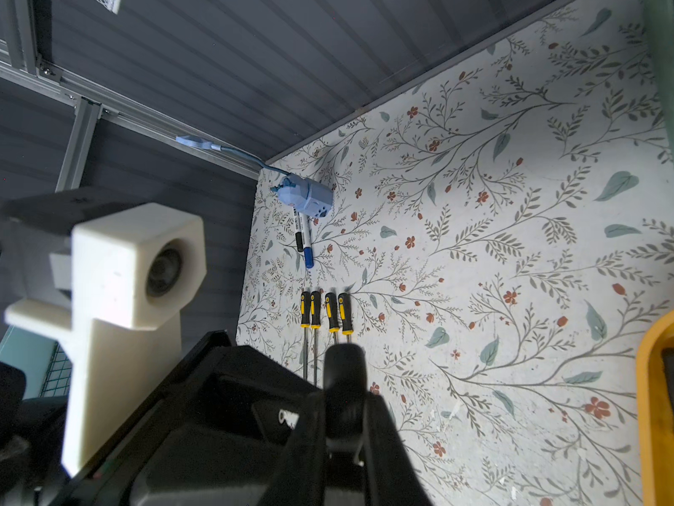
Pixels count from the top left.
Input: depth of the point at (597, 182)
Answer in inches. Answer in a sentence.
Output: Its depth is about 10.3 inches.
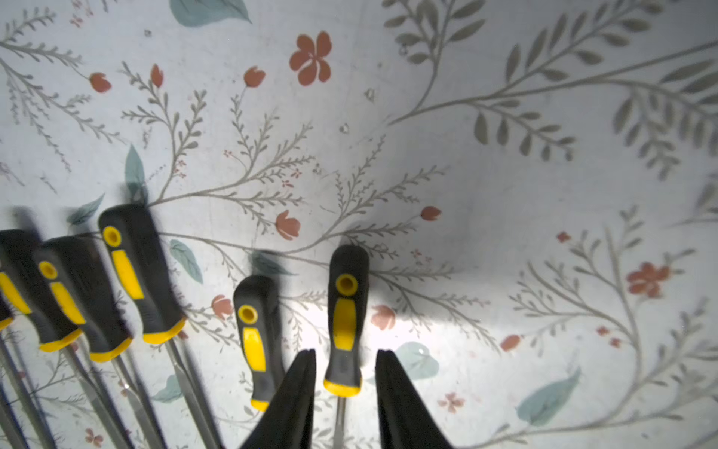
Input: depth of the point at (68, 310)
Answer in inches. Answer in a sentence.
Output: Its depth is about 4.7 inches.
